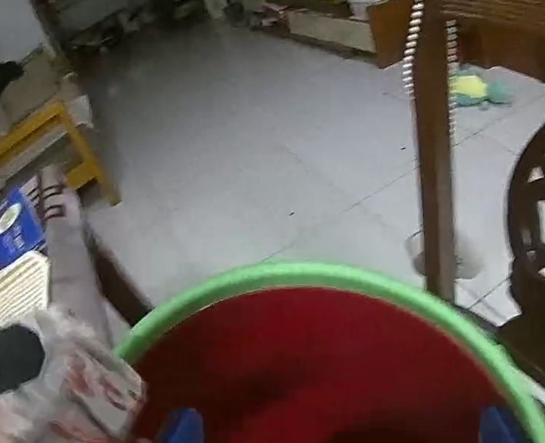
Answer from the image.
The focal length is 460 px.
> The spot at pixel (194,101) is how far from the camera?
Depth: 2.84 metres.
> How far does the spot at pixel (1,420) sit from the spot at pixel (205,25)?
~4.88 metres
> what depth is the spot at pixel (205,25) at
Roughly 4.49 metres.
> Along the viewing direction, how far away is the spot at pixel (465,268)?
The camera is 1.20 metres from the spot at pixel (465,268).
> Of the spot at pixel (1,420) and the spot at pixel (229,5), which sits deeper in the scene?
The spot at pixel (229,5) is farther.
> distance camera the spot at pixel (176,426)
Depth: 0.10 metres.
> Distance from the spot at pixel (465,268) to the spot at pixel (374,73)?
~1.45 metres
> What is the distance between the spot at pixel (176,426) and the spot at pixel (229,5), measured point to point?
I'd say 5.00 metres.
